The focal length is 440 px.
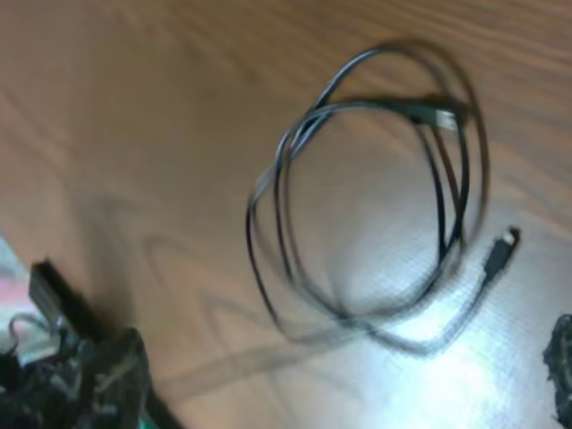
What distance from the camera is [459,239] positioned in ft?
0.858

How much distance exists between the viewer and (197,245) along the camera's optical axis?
445 millimetres

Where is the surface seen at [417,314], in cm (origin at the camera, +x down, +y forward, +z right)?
(6.8, 28.8, 9.0)

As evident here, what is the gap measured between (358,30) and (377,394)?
0.862 feet

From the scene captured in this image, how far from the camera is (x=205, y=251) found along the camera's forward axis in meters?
0.436

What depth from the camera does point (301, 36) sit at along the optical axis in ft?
1.068

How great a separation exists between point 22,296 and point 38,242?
0.527m

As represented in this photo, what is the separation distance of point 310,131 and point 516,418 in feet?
0.778

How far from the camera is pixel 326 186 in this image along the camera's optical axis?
0.326 m

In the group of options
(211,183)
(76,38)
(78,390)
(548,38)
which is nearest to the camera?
(78,390)

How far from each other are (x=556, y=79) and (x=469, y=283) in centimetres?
12.8

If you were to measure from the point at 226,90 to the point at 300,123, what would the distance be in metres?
0.091

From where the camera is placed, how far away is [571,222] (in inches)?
8.57

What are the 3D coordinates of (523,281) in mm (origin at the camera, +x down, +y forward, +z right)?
(39, 238, 138)

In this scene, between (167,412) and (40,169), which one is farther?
(40,169)

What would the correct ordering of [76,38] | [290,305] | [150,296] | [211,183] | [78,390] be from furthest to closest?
1. [76,38]
2. [150,296]
3. [211,183]
4. [290,305]
5. [78,390]

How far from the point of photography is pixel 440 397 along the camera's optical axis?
0.283 m

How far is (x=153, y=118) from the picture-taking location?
1.538ft

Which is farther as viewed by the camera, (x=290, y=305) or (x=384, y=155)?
(x=290, y=305)

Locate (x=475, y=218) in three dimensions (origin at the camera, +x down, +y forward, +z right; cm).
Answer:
(0.2, 25.3, 11.5)

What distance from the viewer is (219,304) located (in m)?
0.431

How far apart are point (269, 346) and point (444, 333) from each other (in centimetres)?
16.9

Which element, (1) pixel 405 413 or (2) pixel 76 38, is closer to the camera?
(1) pixel 405 413
